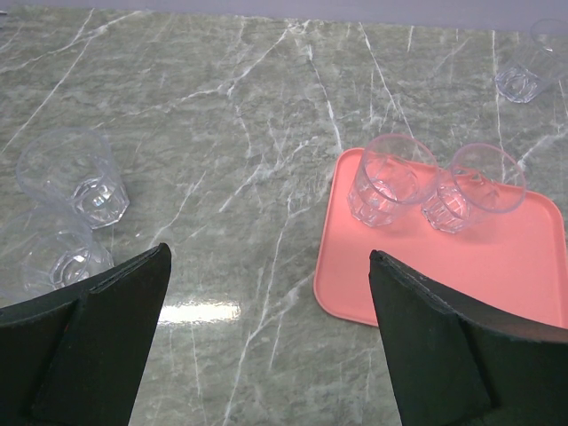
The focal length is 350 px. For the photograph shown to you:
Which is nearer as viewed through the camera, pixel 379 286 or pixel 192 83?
pixel 379 286

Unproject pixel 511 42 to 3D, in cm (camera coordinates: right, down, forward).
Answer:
(39.5, -29.9, 59.3)

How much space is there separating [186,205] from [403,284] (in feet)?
1.134

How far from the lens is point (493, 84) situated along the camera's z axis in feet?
1.800

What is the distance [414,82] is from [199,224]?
392 mm

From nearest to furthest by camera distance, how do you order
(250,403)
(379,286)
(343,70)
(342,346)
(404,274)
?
(404,274) → (379,286) → (250,403) → (342,346) → (343,70)

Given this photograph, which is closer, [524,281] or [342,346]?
[342,346]

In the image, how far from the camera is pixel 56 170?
0.413 m

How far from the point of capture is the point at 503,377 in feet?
0.193

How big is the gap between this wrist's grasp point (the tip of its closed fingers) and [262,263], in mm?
252

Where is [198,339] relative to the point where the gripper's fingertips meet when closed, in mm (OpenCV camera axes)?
(-82, 112, 211)

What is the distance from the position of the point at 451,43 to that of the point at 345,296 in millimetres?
472

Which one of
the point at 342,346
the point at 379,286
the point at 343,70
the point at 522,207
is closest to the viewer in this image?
the point at 379,286

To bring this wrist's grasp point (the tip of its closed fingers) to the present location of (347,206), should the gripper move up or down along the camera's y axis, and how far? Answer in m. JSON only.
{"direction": "up", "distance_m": 0.029}

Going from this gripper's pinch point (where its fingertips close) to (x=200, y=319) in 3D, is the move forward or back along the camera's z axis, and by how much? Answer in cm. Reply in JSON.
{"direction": "forward", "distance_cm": 21.9}

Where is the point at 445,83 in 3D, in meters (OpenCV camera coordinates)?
(0.254, -0.205, 0.537)

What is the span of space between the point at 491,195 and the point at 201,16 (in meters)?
0.500

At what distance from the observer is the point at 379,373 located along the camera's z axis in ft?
1.201

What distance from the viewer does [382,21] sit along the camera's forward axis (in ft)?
1.891

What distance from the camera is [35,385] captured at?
0.070 m

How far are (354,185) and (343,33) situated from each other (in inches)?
12.15

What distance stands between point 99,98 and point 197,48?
0.158m

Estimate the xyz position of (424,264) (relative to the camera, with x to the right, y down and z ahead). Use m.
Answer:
(0.170, 0.060, 0.415)

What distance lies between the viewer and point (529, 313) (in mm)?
405

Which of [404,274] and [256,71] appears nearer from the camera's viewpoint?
[404,274]

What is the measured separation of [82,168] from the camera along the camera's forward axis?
1.371 ft

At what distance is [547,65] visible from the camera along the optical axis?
0.557 m
